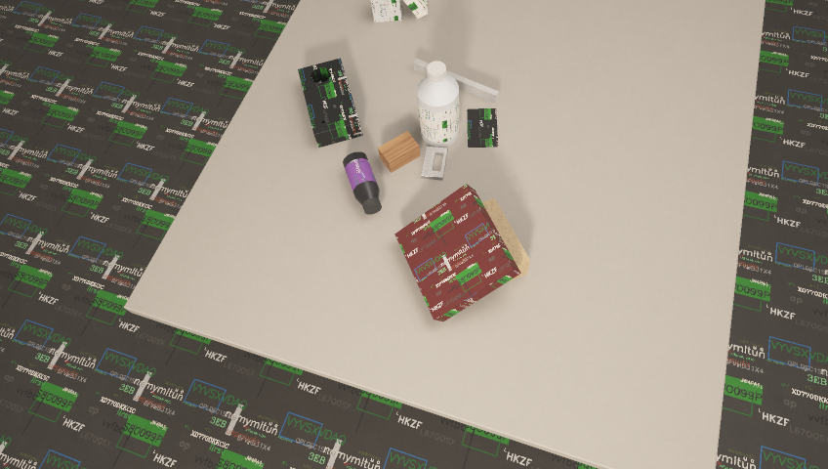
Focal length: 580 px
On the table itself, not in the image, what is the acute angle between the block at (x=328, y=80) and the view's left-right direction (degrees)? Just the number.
74
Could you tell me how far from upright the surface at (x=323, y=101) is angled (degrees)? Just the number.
90
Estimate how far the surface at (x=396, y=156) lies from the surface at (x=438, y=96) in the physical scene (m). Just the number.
0.13
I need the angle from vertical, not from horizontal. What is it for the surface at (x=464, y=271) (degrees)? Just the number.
62
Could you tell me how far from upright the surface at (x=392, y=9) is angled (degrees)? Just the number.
0
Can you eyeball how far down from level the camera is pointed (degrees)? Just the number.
63
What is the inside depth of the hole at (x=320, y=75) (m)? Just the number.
0.03
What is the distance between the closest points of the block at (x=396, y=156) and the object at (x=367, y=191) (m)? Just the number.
0.02
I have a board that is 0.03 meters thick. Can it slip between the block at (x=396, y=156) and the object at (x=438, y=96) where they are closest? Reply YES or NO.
NO.
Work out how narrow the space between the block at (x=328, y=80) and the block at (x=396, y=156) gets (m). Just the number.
0.06
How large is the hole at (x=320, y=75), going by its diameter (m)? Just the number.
0.04
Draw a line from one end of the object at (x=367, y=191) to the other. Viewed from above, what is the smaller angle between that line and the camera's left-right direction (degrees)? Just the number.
70
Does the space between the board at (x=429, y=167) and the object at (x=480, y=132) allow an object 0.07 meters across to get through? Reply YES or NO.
NO.
